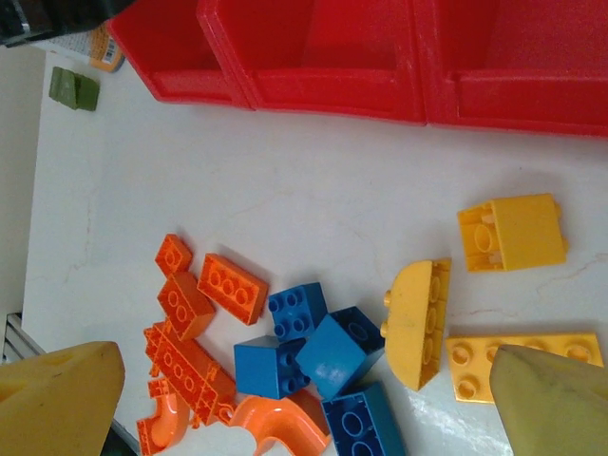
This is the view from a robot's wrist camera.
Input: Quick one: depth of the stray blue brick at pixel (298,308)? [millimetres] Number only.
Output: 237
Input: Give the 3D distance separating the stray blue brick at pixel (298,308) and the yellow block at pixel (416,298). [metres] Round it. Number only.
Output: 0.08
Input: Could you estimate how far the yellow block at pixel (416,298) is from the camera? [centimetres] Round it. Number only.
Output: 18
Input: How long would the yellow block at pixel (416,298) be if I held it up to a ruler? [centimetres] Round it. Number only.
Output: 6
